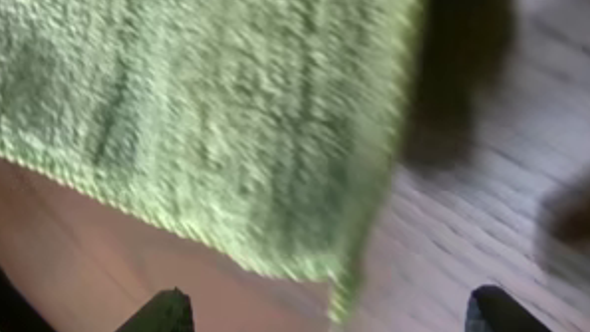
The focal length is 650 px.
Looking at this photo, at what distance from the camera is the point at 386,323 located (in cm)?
13.6

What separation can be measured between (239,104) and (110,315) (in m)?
0.20

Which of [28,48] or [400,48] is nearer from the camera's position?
[400,48]

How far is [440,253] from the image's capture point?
112 mm

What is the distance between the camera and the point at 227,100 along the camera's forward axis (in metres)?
0.11

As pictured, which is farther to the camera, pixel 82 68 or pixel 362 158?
pixel 82 68

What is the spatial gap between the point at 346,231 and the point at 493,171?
2.4 cm

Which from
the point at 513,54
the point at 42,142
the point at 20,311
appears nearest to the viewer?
the point at 513,54

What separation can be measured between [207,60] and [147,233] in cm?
10.3

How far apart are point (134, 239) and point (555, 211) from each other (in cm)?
15.0

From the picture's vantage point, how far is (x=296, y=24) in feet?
0.31

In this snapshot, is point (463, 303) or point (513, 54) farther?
point (463, 303)

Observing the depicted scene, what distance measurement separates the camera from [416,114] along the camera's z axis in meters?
0.10

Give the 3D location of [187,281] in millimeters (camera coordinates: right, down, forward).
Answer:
(-32, 34, 198)

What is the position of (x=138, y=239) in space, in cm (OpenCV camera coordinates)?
(-4.9, 2.2, 20.8)

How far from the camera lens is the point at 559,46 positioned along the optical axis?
76 mm

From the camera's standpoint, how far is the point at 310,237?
0.10 metres

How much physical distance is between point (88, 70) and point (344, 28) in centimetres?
6.4

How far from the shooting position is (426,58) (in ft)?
0.30

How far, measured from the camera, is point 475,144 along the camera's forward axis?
0.306 ft

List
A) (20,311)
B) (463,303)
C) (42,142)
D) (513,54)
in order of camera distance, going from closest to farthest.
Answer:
(513,54), (463,303), (42,142), (20,311)

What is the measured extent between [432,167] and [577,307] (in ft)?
0.10

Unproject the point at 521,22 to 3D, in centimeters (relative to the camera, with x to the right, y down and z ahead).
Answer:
(2.8, -1.8, 7.8)
